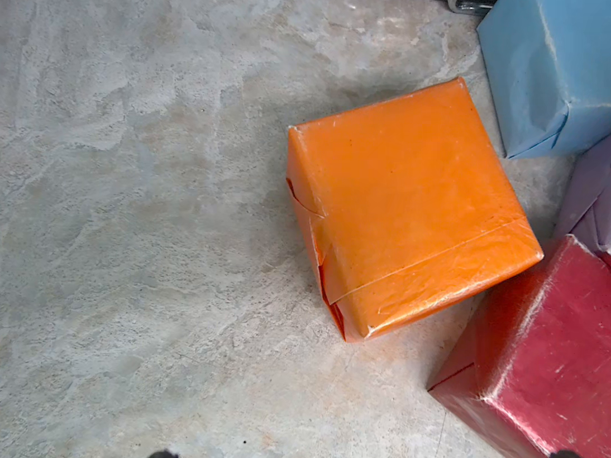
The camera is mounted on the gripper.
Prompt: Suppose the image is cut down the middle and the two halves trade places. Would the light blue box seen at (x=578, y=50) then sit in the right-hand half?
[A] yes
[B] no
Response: [B]

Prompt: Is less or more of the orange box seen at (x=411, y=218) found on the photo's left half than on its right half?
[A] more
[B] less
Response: [B]

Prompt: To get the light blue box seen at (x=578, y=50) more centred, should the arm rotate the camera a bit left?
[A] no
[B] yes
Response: [A]

